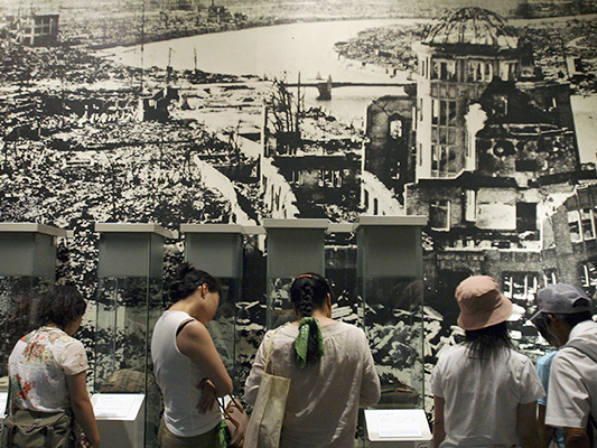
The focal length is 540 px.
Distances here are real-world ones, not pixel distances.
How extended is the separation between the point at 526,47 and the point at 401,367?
3263 mm

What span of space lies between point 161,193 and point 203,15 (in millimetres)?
1771

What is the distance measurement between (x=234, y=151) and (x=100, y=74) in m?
1.53

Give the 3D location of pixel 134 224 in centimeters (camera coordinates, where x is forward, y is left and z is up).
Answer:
(427, 127, 0)

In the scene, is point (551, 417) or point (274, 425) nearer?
point (551, 417)

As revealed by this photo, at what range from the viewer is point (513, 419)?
2483 mm

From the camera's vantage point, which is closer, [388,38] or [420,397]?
[420,397]

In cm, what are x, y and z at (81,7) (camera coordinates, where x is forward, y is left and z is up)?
(541, 214, 213)

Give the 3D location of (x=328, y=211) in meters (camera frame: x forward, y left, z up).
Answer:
(4.93, -0.28, 0.12)

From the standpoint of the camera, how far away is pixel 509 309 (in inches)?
102

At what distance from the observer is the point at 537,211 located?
15.9 ft

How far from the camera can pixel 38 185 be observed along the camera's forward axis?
517 centimetres

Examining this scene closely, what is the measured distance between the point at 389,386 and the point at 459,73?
9.76 feet

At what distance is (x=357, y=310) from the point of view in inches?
187

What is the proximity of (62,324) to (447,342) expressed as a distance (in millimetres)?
3153

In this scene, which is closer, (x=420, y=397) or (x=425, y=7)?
(x=420, y=397)

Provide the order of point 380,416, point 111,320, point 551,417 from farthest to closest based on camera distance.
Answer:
point 111,320 → point 380,416 → point 551,417

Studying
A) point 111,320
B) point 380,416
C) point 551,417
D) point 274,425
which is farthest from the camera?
point 111,320

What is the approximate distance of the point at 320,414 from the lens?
274cm

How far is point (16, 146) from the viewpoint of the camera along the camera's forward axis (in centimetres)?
524

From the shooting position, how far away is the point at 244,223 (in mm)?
4956

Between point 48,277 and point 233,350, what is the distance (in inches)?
69.8

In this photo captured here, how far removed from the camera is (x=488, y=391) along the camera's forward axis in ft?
8.17
